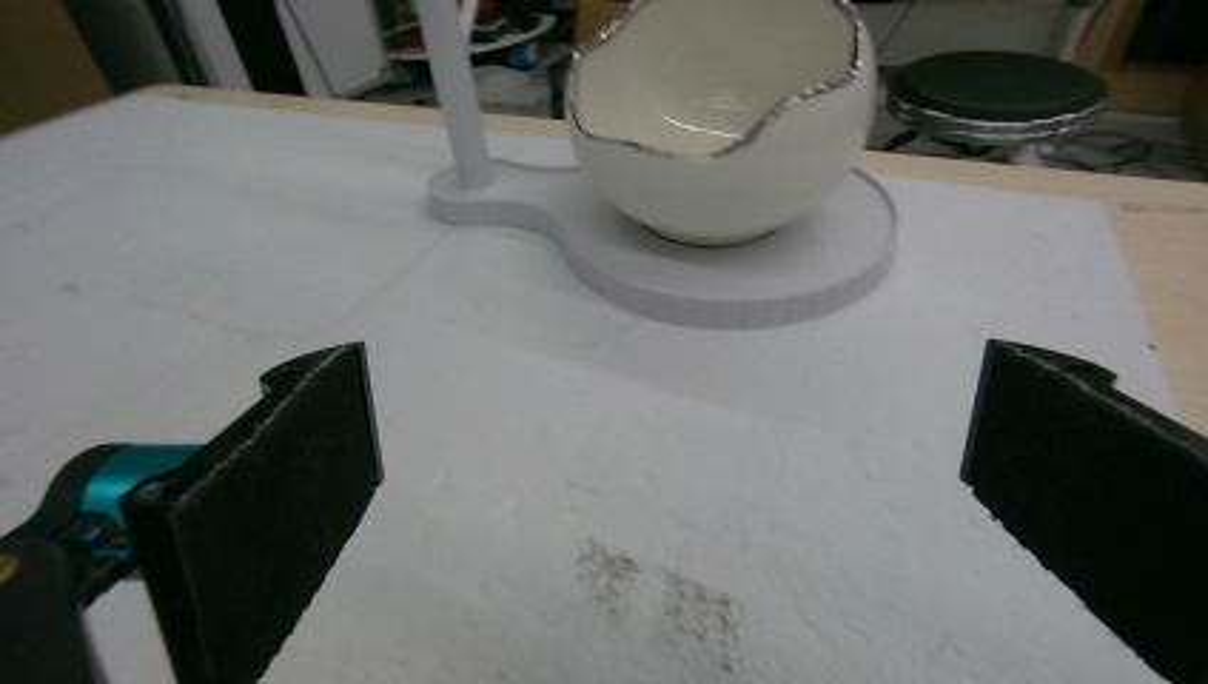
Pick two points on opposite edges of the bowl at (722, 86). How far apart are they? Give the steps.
Actual span ≈ 12.4 cm
Opposite edges: (568, 122), (870, 122)
Span in pixels = 870 − 568 = 302 px
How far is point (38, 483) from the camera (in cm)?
22.3
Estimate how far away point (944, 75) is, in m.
1.02
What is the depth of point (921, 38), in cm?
203.4
